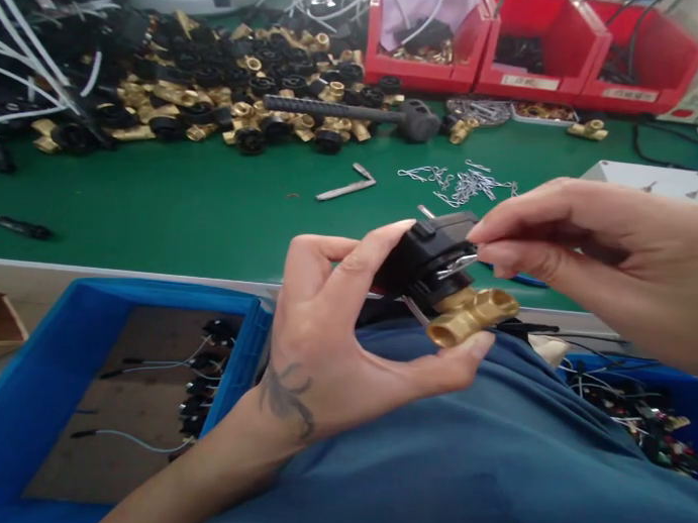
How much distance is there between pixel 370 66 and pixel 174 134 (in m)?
0.284

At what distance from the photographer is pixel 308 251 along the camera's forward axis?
5.74 inches

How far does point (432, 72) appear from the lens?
0.418m

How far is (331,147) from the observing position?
373mm

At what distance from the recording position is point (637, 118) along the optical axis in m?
0.458

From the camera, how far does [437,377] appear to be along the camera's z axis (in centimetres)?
13.0

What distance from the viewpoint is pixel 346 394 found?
13.5cm

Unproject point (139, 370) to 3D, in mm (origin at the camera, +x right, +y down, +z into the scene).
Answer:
(-556, 388, 934)

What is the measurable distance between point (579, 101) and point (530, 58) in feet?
0.565

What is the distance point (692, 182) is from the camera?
286 mm

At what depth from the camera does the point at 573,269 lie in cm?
11.1

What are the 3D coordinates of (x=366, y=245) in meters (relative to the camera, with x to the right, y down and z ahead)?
(0.008, -0.010, 0.140)

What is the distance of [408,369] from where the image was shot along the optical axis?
13.5 cm

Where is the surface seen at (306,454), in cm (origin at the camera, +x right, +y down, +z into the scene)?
(-2.6, 16.8, 22.0)
